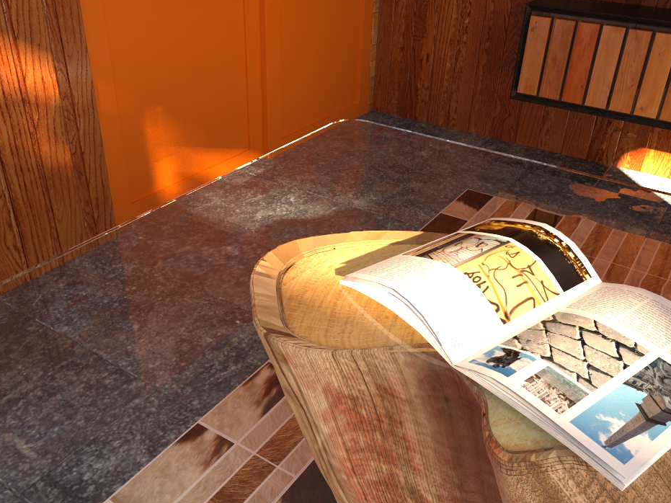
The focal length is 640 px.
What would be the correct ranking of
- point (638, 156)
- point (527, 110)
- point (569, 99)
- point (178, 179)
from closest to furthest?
point (178, 179)
point (569, 99)
point (638, 156)
point (527, 110)

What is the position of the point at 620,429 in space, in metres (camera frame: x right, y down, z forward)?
(0.28, 0.17, 0.63)

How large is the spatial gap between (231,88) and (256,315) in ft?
6.36

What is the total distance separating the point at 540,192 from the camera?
45.2 inches

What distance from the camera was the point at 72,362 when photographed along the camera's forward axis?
2.34 ft

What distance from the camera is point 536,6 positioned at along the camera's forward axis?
2.57 m

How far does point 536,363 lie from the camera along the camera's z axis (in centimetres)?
70

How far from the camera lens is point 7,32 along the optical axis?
1678mm

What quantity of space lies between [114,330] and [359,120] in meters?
0.85

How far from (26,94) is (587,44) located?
79.4 inches

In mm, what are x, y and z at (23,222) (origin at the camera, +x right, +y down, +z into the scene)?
(-924, -86, 1886)

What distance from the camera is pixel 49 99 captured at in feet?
6.03

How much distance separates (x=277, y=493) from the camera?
57 centimetres

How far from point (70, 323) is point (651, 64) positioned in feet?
7.74

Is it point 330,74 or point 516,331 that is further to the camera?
point 330,74

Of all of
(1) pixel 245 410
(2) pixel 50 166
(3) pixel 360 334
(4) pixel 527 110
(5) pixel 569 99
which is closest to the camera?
(1) pixel 245 410

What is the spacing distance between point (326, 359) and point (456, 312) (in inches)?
6.6

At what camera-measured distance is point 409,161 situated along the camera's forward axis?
4.12 feet

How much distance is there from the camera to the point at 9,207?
6.01ft

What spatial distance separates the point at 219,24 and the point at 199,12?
12cm

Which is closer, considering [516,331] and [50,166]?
[516,331]

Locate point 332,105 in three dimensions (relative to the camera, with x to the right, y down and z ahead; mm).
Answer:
(-15, -728, 3193)

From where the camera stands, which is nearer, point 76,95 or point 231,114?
point 76,95
